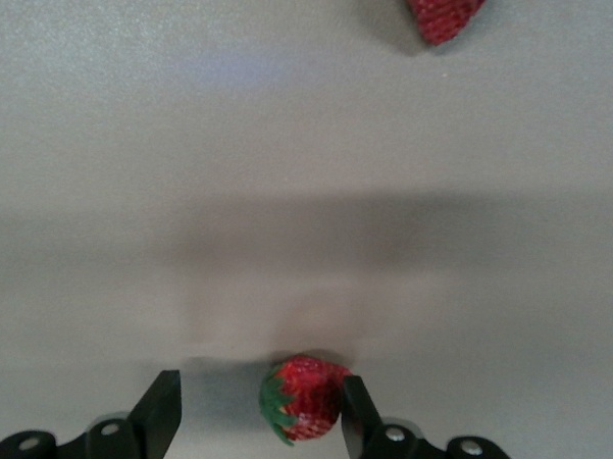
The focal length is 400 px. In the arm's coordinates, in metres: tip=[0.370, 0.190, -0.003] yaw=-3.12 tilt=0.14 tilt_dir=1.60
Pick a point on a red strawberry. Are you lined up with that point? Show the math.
Red strawberry: pixel (442, 19)
Spot straight below the gripper: (263, 390)
Gap right in the image ≈ 0.058 m
Gap up in the image ≈ 0.134 m
Image right, in the arm's axes = (cos(yaw), sin(yaw)) = (cos(-3.12), sin(-3.12)) = (-1.000, -0.022)
Image up, in the arm's axes = (-sin(yaw), cos(yaw)) = (0.022, -1.000)
Move = gap right · image right + gap up · image up = 0.058 · (-1.000, -0.022) + 0.134 · (0.022, -1.000) = (-0.055, -0.135) m
New position = tip + move = (0.370, 0.190) + (-0.055, -0.135) = (0.315, 0.055) m
Length of the move = √((-0.055)² + (-0.135)²) = 0.146 m
Lined up (within 0.02 m)? 0.146 ≥ 0.02, so no
